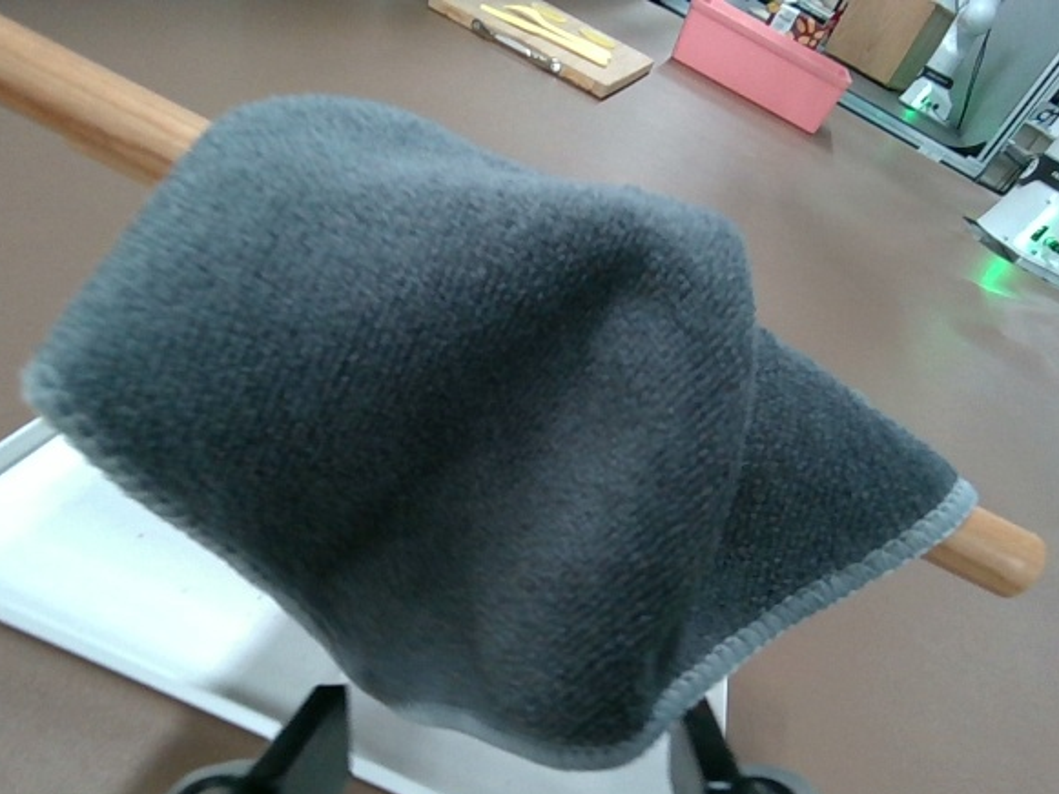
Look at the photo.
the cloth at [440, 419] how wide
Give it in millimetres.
126 mm.

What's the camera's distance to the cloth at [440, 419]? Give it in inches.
4.3 in.

